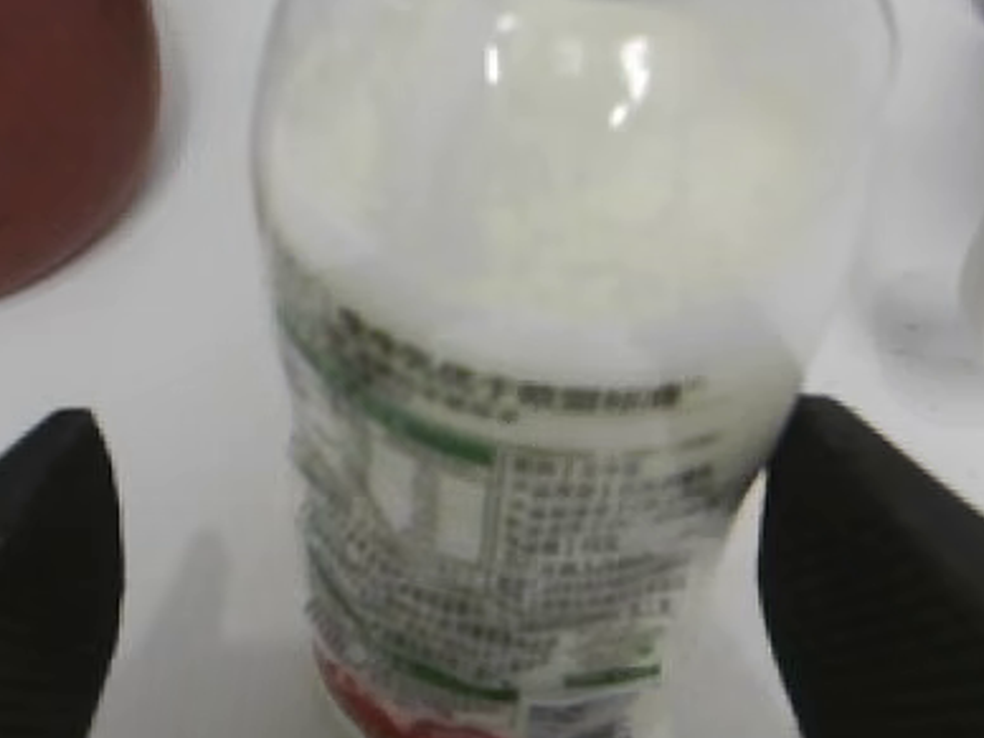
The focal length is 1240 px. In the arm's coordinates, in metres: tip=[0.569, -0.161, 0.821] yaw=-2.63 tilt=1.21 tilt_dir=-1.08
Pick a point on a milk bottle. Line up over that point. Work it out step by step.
Milk bottle: pixel (559, 323)
Going straight down, the gripper lands at: (449, 509)
Offset right in the picture ~ 0.006 m
Offset up in the picture ~ -0.008 m (measured parallel to the ground, though from here the point appears above the landing spot)
Picture right, in the arm's axes = (cos(yaw), sin(yaw)) = (cos(-2.63), sin(-2.63)) = (-0.872, -0.490)
Picture up, in the arm's axes = (-sin(yaw), cos(yaw)) = (0.490, -0.872)
Move = offset right * picture right + offset up * picture up = 0.006 * (-0.872, -0.490) + (-0.008) * (0.490, -0.872) = (-0.009, 0.004) m
Target = tip + move = (0.569, -0.161) + (-0.009, 0.004) = (0.560, -0.157) m
Length of the move = sqrt((-0.009)**2 + 0.004**2) = 0.010 m
Lined up to begin with (within 0.02 m)? 0.010 < 0.02, so yes
